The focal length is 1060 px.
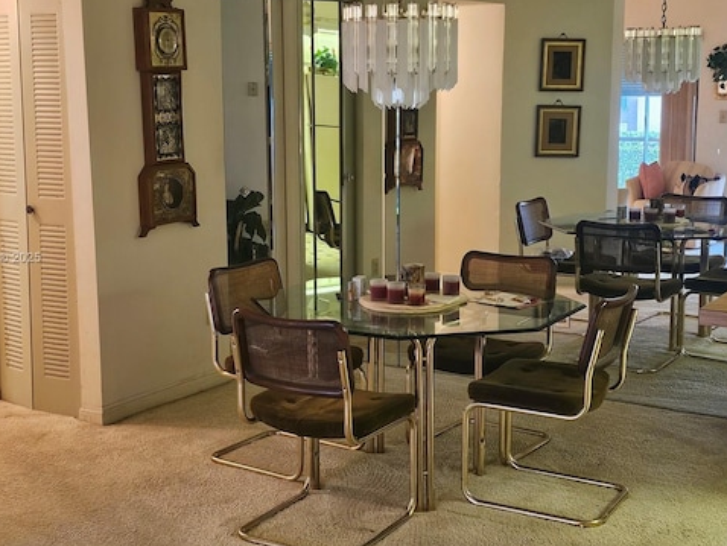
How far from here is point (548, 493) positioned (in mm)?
3992

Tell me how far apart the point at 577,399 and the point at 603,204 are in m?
1.68

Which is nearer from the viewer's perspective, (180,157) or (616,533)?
(616,533)

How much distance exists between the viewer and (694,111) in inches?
186

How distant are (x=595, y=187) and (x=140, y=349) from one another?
2.29 m

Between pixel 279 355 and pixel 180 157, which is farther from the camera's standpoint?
pixel 180 157

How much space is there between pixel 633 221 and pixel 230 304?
196cm

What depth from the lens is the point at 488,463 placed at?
14.1 feet

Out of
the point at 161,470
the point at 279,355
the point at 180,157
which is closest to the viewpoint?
the point at 279,355

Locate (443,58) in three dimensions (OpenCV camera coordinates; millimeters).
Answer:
(294, -790, 3896)

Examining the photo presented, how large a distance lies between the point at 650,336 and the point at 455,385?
103cm

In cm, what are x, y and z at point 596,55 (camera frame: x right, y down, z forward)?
(110, -102, 500)

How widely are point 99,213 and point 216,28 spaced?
1185 millimetres

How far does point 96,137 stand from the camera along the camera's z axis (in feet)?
15.1

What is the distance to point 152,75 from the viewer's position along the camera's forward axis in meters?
4.81

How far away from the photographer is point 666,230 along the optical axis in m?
4.81

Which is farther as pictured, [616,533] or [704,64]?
[704,64]

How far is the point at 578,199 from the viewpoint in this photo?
513cm

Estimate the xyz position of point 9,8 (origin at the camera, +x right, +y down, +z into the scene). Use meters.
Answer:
(-1.60, -1.20, 4.74)

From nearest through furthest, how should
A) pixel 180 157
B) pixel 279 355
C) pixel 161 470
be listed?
pixel 279 355, pixel 161 470, pixel 180 157

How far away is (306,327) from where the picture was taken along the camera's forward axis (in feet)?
10.8

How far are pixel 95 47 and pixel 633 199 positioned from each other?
254 cm

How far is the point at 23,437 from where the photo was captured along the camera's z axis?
463 centimetres
